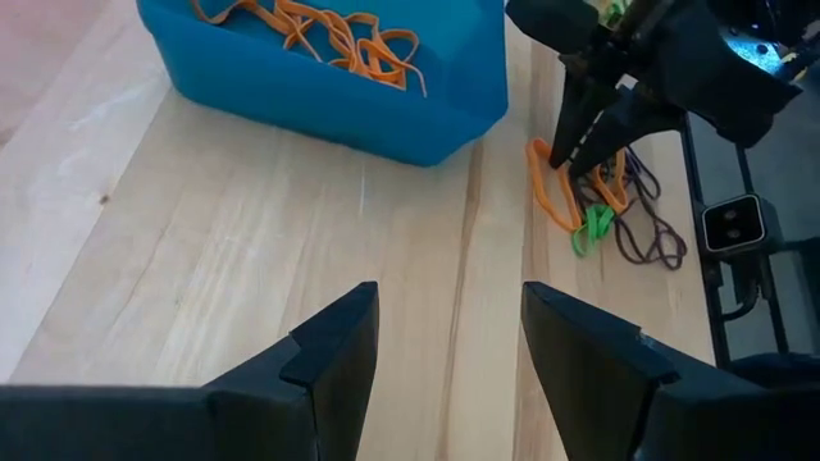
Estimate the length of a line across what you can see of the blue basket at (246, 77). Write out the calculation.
Real size ≈ 17.5 cm
Opposite edges: (173, 82), (505, 82)
Size in the image = 505 − 173 = 332 px
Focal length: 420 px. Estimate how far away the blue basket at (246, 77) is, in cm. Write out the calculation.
Depth = focal length × real size ÷ size in the image = 420 × 17.5 ÷ 332 = 22.1 cm
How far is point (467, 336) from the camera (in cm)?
24.5
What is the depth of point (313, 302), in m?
0.218
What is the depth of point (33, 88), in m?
0.201
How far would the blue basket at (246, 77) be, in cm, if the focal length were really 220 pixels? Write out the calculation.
Depth = focal length × real size ÷ size in the image = 220 × 17.5 ÷ 332 = 11.6 cm
